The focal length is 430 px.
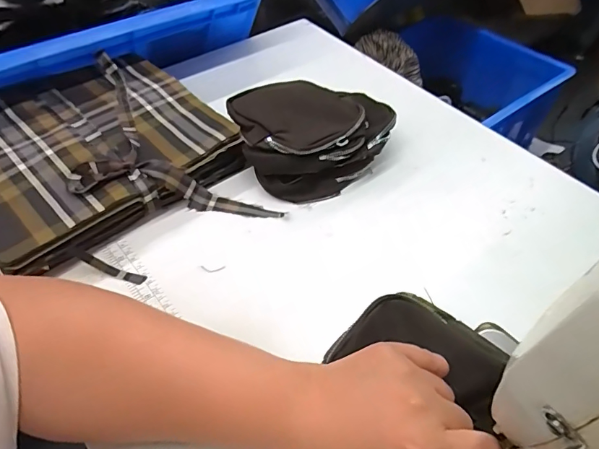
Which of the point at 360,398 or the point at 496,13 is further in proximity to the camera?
the point at 496,13

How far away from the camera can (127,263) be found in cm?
38.5

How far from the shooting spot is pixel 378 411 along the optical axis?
24.9 centimetres

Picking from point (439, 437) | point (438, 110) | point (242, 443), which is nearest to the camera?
point (439, 437)

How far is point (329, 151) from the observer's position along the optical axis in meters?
0.445

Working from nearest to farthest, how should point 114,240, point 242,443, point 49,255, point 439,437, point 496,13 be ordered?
point 439,437, point 242,443, point 49,255, point 114,240, point 496,13

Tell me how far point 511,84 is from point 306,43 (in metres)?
0.658

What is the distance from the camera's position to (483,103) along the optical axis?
111.2 centimetres

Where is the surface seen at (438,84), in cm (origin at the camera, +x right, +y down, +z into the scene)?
(36.5, -37.0, 112.6)

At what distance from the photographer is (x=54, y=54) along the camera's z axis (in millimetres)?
474

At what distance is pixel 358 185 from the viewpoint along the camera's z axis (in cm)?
46.5

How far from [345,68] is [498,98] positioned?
65.2 centimetres

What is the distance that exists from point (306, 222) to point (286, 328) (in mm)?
108

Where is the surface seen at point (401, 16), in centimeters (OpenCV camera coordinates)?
(24.3, -49.7, 101.9)

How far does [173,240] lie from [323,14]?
0.695 meters

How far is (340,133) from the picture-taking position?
44.7cm

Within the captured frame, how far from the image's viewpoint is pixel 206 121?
1.526 feet

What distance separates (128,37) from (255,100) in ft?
0.582

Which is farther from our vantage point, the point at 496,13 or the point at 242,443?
the point at 496,13

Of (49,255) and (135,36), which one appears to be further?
(135,36)

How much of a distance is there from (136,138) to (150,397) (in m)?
0.264

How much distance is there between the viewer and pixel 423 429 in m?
0.238

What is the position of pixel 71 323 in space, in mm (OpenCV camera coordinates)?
(-142, 61, 267)
